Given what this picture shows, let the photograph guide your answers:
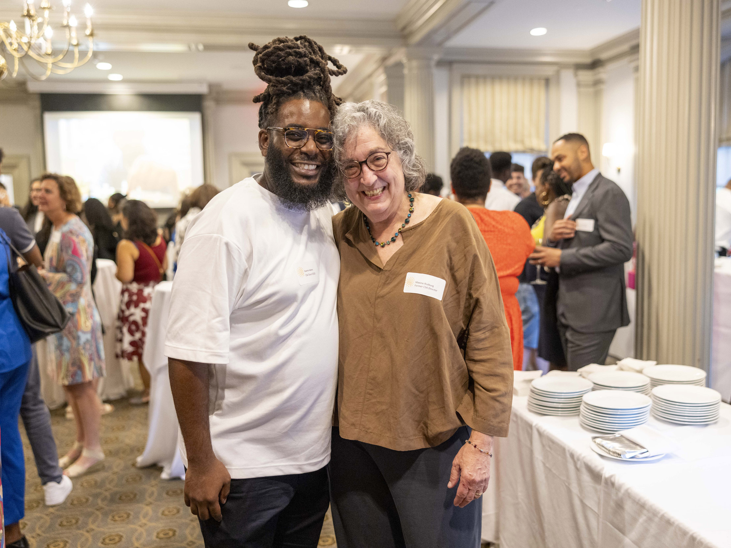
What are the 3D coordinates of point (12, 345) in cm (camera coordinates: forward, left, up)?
(212, 130, -26)

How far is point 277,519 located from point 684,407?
1.12m

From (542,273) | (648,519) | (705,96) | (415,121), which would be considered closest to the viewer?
(648,519)

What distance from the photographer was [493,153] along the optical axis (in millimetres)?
4589

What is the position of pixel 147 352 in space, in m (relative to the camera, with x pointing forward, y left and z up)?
(3.20, 1.21, -0.44)

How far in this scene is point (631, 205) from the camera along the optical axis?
7770mm

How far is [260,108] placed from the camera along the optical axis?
135 centimetres

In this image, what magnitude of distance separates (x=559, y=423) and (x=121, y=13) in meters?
6.18

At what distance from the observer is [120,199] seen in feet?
21.4

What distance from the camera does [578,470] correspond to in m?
1.43

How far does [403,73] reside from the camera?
708 centimetres

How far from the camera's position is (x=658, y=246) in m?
2.50

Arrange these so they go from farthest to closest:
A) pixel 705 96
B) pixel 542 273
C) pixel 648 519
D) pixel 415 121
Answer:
pixel 415 121, pixel 542 273, pixel 705 96, pixel 648 519

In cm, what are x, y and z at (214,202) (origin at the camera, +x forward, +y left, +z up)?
(123, 33, 15)

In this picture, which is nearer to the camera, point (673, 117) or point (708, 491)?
point (708, 491)

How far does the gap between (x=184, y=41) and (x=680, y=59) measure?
534 cm

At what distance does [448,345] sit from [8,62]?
9145 mm

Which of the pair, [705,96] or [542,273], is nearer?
[705,96]

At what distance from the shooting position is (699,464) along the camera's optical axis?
1.31 meters

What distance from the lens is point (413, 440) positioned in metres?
1.27

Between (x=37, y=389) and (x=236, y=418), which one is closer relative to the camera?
(x=236, y=418)

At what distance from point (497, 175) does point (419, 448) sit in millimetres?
3615

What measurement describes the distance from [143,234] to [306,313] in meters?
3.16
